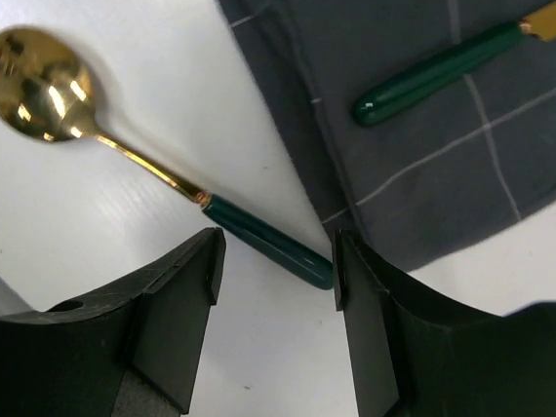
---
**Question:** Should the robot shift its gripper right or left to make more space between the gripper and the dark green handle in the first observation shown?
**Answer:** left

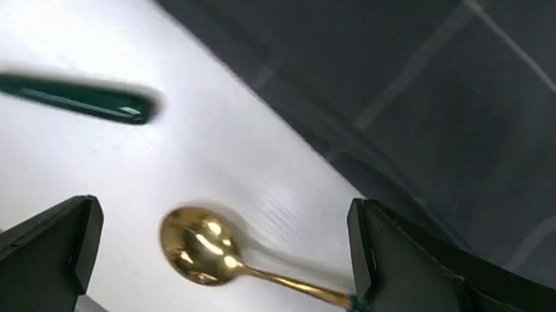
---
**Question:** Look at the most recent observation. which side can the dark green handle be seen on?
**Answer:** left

